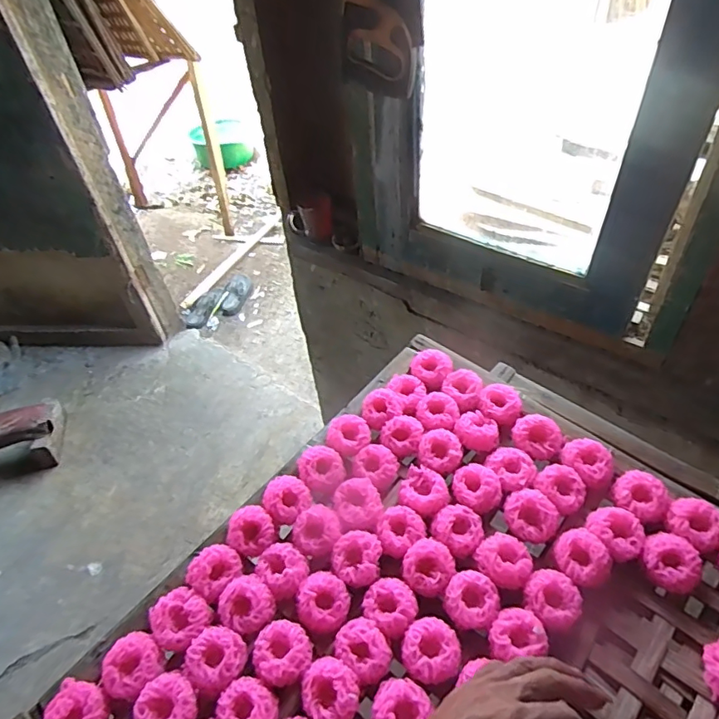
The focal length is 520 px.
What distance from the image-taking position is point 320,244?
1.082 m

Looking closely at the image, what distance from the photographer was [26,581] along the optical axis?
1547 mm

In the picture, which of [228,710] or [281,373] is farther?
[281,373]

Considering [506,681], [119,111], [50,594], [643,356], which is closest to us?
[506,681]

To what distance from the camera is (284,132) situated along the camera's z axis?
38.52 inches

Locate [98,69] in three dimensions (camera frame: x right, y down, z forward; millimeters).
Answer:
(-764, -850, 1527)

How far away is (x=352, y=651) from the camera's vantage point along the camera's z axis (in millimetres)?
478

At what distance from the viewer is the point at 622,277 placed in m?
0.754

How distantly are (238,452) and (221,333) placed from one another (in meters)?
0.608

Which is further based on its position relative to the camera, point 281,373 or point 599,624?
point 281,373

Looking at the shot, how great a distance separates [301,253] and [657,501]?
2.706 ft

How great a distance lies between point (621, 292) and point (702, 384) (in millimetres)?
177

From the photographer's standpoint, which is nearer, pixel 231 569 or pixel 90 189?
pixel 231 569

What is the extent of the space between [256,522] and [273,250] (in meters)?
2.039

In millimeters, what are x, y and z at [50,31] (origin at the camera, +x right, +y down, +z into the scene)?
(-732, -777, 1235)

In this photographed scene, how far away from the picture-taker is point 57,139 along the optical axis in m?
1.368

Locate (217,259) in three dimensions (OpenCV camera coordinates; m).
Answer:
(-0.652, -0.458, 2.387)

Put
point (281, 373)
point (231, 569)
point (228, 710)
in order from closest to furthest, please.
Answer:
point (228, 710) < point (231, 569) < point (281, 373)

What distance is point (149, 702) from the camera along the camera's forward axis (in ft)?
1.483

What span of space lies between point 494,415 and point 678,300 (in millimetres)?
319

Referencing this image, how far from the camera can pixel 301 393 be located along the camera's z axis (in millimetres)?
1856

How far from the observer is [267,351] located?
2008mm

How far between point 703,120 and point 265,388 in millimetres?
1524
